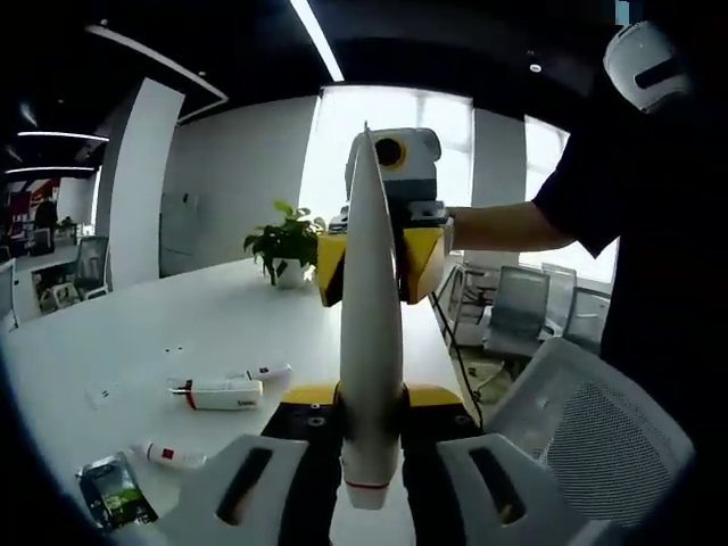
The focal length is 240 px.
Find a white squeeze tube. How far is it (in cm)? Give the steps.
Pixel: (370, 386)
Edges: (341, 317), (399, 317)
Size in pixels = 399 - 341 = 58 px
Real size ≈ 2.3 cm
Distance = focal length · real size / size in pixels = 240 · 2.3 / 58 = 9.5 cm
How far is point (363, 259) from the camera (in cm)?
9.1
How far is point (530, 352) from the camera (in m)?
1.304
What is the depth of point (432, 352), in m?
0.565
